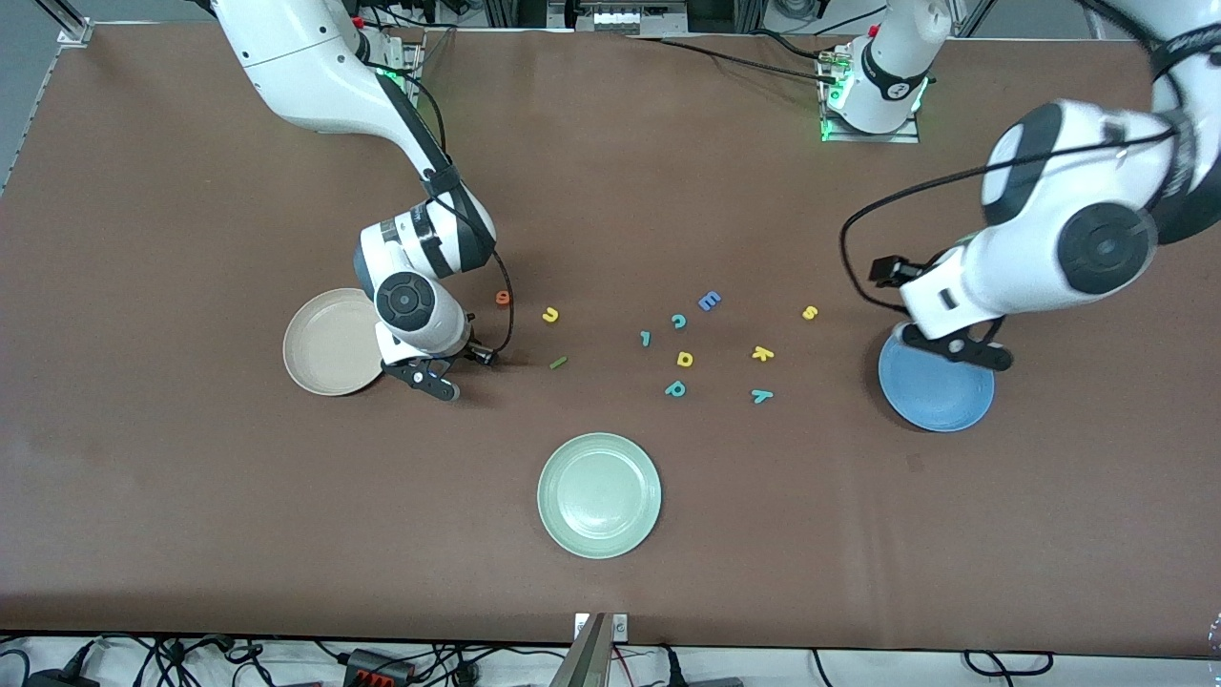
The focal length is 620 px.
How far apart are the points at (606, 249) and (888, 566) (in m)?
0.723
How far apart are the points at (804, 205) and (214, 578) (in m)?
1.213
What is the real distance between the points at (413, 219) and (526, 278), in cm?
38.7
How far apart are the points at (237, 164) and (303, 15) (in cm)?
74.1
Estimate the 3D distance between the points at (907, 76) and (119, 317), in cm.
149.5
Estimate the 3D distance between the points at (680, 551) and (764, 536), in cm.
13.8
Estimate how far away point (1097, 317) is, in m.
1.137
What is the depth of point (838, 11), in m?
2.240
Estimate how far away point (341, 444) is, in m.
1.059
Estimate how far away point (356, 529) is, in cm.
101.0
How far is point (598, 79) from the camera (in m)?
1.297
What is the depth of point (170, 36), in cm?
133.5
